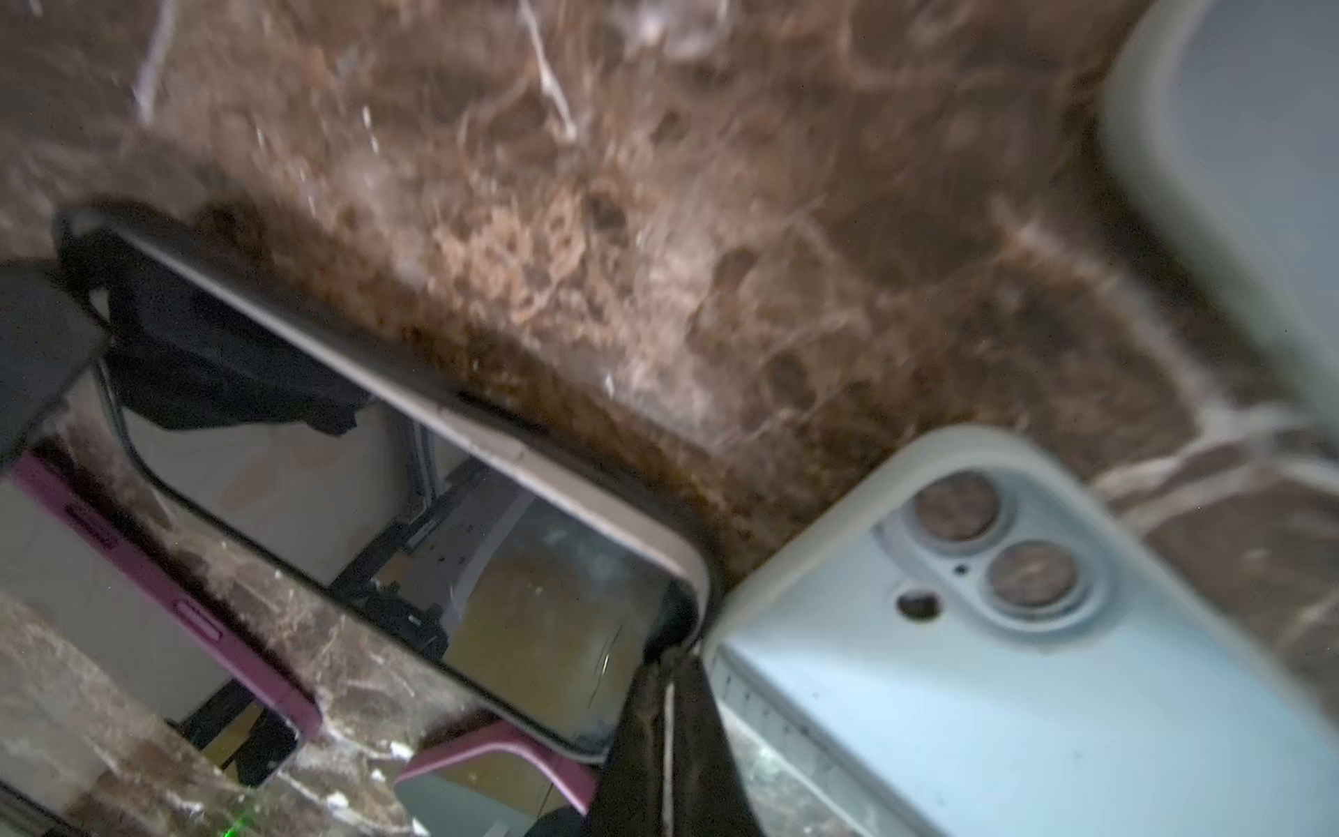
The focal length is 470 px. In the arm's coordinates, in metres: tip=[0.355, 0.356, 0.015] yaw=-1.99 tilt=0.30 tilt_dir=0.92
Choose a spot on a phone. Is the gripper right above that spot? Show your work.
Phone: pixel (978, 667)
Where the gripper would land: (681, 631)
Error right in the image ~ 0.057 m
Error up in the image ~ 0.008 m (measured parallel to the ground, though from here the point appears below the landing spot)
Image right, in the arm's axes = (cos(yaw), sin(yaw)) = (cos(-1.99), sin(-1.99)) = (-0.407, -0.913)
Image up, in the arm's axes = (-sin(yaw), cos(yaw)) = (0.913, -0.407)
Move = error right * image right + error up * image up = 0.057 * (-0.407, -0.913) + 0.008 * (0.913, -0.407) = (-0.016, -0.055) m
Goal = tip + move = (0.355, 0.356) + (-0.016, -0.055) = (0.339, 0.301) m
Distance to move = sqrt((-0.016)**2 + (-0.055)**2) = 0.057 m
Lined up (within 0.02 m)? 0.057 >= 0.02, so no
